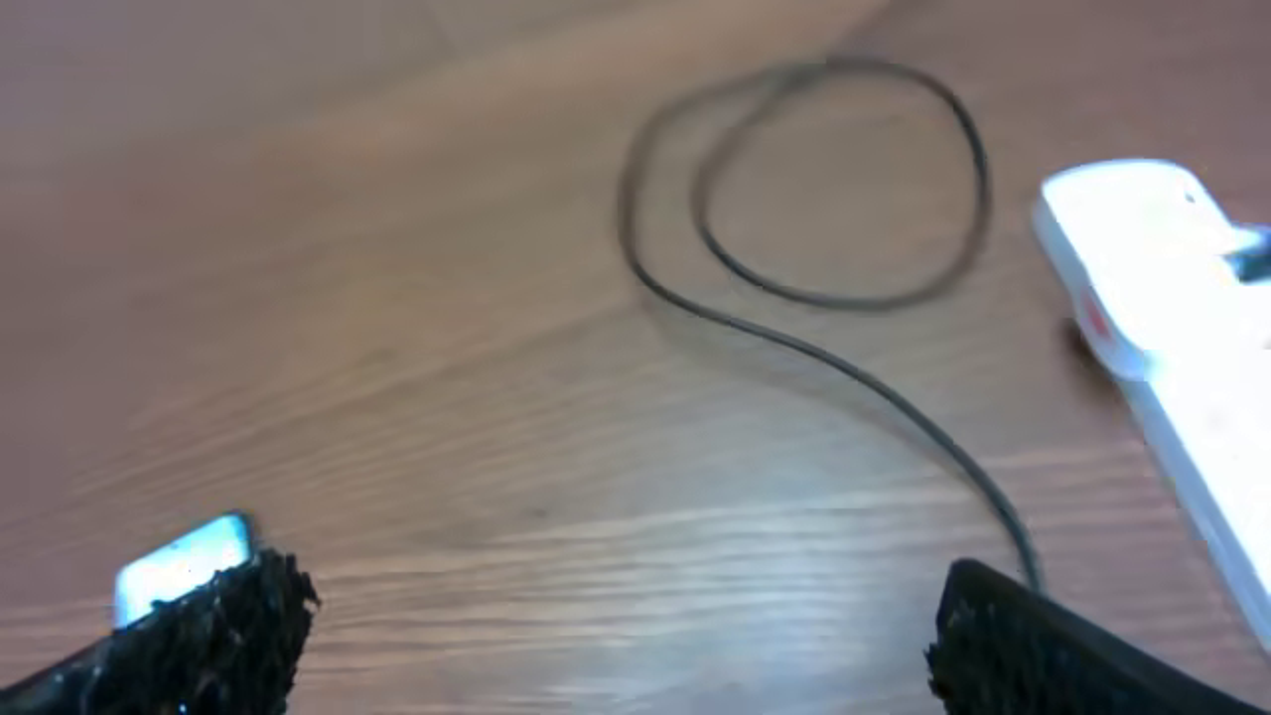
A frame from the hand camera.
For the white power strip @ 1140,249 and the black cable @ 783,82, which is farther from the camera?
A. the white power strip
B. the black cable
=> B.
